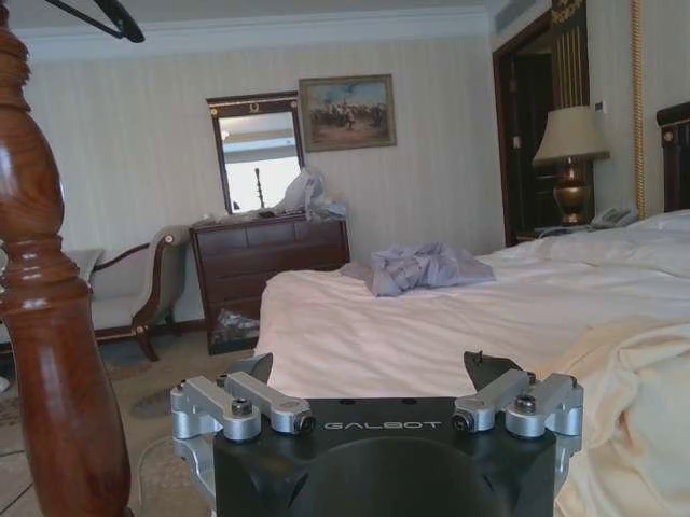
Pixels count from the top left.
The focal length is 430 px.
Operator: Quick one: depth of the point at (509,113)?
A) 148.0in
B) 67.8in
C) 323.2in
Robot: A
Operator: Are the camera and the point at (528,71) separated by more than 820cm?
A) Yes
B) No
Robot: B
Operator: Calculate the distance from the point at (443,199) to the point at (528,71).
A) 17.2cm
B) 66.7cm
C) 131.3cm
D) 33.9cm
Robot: C
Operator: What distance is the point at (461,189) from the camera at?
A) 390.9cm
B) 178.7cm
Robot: A
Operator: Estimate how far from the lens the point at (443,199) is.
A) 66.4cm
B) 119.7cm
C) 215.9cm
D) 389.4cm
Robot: D
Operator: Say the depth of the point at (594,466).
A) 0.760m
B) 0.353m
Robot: B
